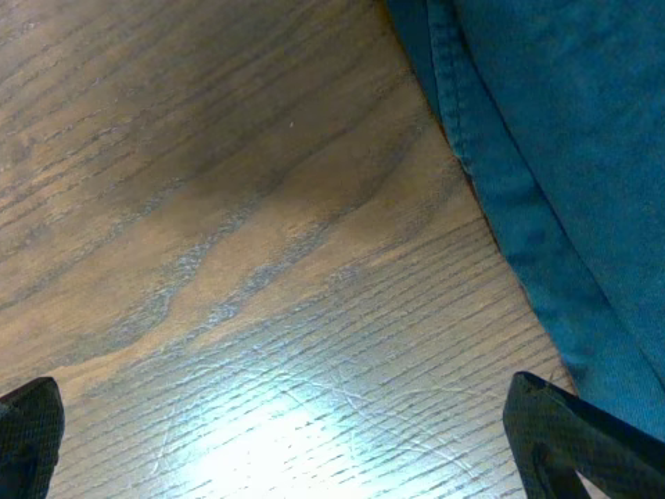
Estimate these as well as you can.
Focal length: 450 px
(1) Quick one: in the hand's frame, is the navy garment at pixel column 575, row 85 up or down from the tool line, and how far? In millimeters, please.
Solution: For the arm to point straight at the navy garment at pixel column 575, row 85, its up/down shift in gripper coordinates is 58 mm up.
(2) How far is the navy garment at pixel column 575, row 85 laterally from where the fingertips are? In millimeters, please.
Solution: For the navy garment at pixel column 575, row 85: 101 mm to the right.
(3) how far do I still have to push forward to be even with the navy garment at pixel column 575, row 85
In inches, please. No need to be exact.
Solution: That'd be 4 in.
